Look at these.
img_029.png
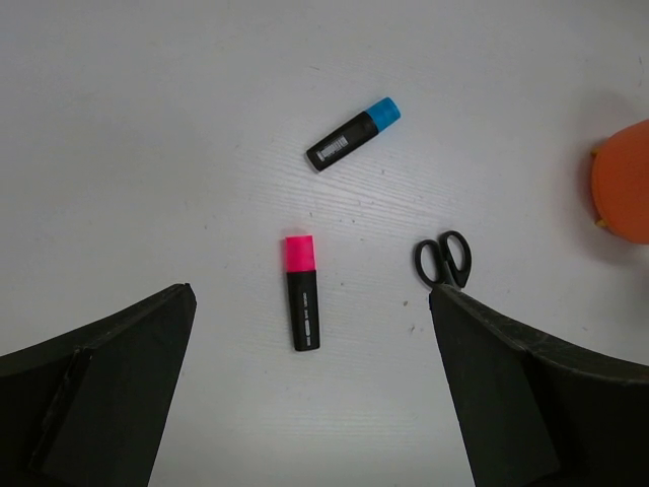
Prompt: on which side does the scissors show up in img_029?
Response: right

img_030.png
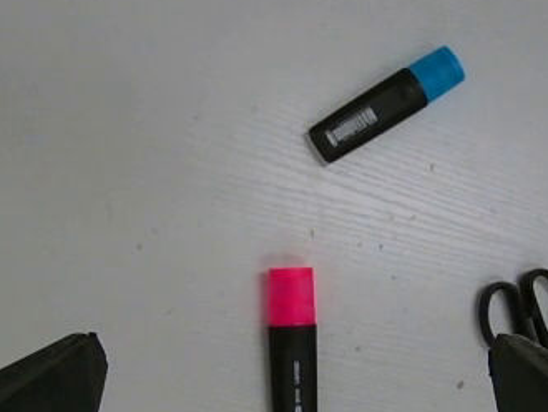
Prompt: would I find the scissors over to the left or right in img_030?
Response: right

